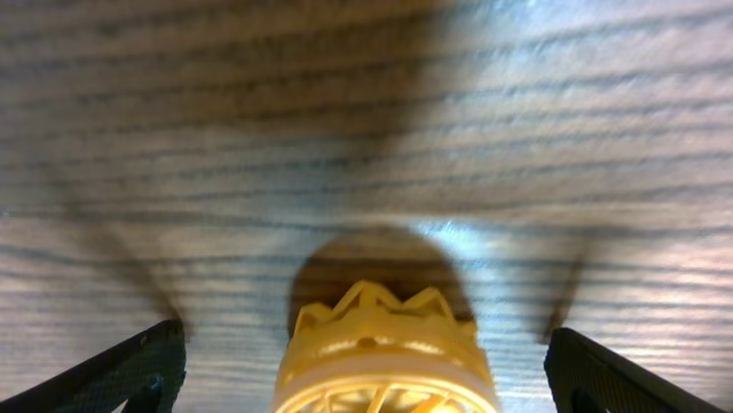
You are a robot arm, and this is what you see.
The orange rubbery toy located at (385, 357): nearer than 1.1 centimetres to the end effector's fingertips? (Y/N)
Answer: N
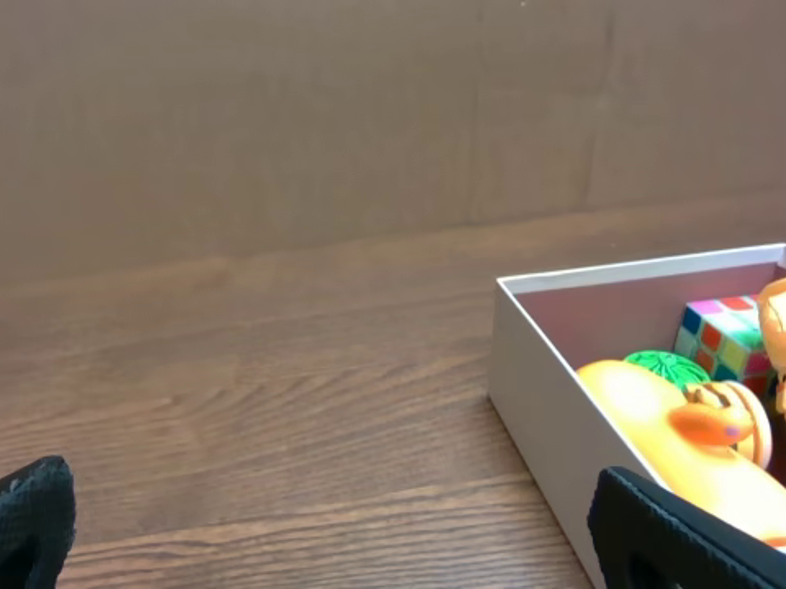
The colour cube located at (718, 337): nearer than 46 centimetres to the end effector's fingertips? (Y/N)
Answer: Y
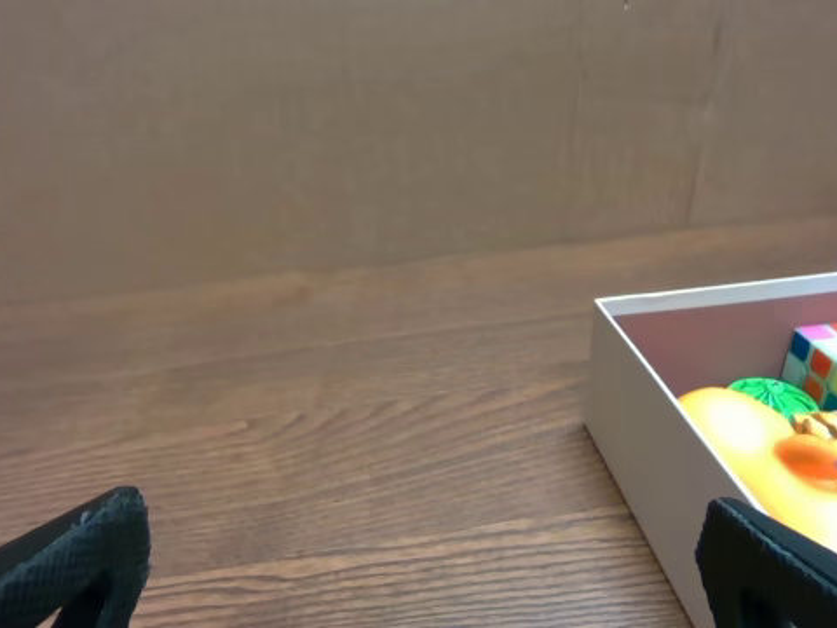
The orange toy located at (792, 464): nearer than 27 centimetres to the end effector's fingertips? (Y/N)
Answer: Y
